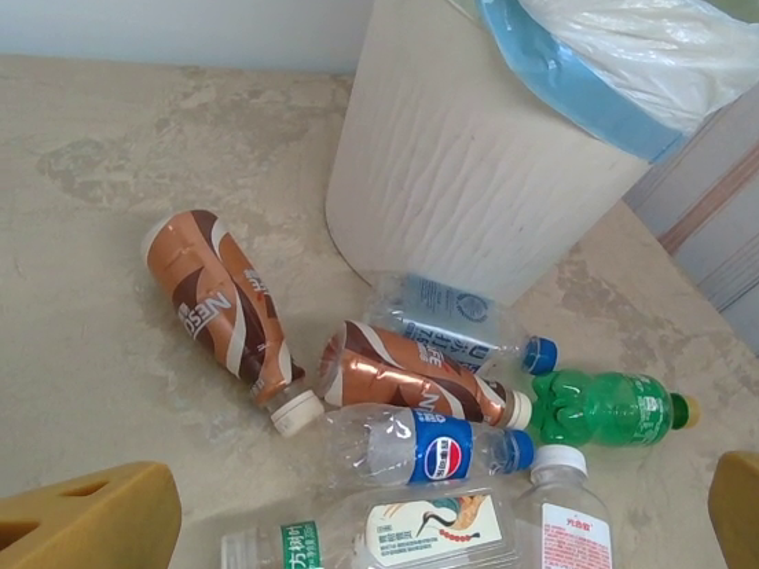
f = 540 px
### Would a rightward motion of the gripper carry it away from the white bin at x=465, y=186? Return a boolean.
False

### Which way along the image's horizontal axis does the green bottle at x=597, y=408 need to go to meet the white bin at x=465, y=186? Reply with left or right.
Left

